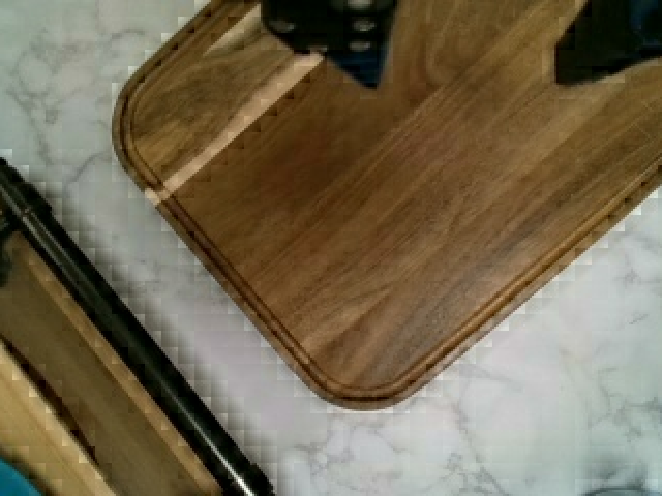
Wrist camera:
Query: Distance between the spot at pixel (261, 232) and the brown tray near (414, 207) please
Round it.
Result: about 0.11 m
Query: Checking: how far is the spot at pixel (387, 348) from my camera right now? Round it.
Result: about 0.44 m
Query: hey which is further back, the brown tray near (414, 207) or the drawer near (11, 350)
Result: the brown tray
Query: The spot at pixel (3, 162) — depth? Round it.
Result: about 0.43 m
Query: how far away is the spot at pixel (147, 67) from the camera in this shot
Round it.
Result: about 0.48 m
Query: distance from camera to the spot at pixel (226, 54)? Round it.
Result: about 0.47 m
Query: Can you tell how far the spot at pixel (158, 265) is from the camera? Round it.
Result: about 0.48 m
